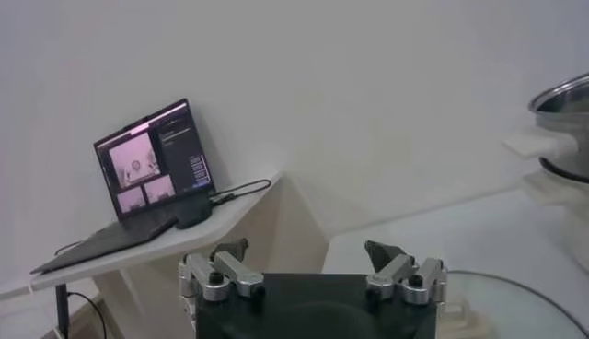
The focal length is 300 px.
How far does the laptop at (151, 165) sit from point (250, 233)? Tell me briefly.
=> It comes to 33.4 cm.
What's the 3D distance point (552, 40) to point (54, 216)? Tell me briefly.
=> Just about 143.4 cm.
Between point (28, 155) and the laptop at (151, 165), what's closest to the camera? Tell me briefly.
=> The laptop at (151, 165) sits closer.
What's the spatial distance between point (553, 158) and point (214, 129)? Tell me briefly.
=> Just about 68.2 cm.
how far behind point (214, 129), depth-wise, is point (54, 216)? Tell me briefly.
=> Point (54, 216) is 22.4 cm farther back.
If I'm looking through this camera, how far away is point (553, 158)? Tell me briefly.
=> Estimated at 33.5 cm.
